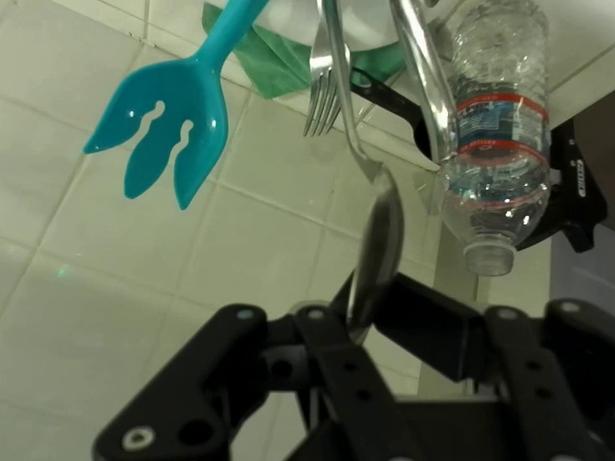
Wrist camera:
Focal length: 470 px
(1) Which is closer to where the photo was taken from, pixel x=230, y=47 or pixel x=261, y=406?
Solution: pixel x=261, y=406
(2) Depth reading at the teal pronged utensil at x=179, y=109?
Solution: 10 inches
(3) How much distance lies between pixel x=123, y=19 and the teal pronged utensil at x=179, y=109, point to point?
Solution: 9 inches
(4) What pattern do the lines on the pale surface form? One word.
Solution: Grid
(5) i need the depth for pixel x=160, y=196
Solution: 16 inches
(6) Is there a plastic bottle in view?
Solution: Yes, a clear plastic bottle is on the right.
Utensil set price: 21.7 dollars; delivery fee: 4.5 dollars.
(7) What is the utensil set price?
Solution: The utensil set price is 21.7 dollars.
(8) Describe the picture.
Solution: A black gripper is at the bottom of a pale tiled surface, with a teal pronged utensil, metal cutlery, a green cloth and a clear plastic bottle in view.
